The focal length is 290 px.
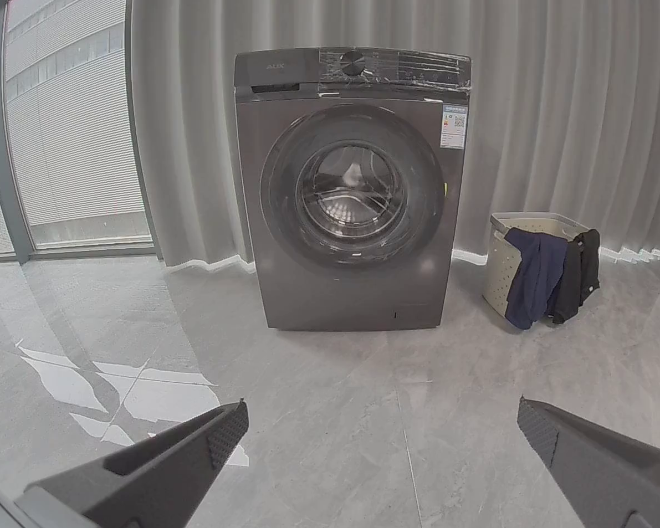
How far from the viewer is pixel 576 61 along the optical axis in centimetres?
87.7

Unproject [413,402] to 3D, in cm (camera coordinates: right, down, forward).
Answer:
(21.3, 37.1, 70.1)

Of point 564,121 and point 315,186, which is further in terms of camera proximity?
point 564,121

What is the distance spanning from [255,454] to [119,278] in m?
1.315

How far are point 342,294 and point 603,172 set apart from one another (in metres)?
1.634

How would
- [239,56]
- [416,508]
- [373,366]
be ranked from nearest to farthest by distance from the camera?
[416,508]
[239,56]
[373,366]

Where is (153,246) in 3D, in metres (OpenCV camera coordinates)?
(-1.089, -0.105, 1.663)

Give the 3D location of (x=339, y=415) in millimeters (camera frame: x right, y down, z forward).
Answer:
(17, 387, 688)

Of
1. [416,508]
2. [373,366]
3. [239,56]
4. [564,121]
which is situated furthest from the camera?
[564,121]

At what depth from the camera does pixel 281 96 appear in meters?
0.650

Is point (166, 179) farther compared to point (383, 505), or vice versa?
point (166, 179)

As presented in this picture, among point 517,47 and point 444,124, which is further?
point 517,47

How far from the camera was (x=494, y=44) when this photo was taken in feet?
3.110

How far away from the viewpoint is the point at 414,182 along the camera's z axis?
2.384ft

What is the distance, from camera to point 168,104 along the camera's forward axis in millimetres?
1132

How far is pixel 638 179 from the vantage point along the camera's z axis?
42.82 inches

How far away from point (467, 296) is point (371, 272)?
529 mm

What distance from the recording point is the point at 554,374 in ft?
2.260

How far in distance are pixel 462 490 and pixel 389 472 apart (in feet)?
0.535

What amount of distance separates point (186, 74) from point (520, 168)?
5.259 ft

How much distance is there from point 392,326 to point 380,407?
1.006 feet

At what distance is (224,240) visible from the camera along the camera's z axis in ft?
4.715

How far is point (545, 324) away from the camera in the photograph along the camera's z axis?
89.7cm
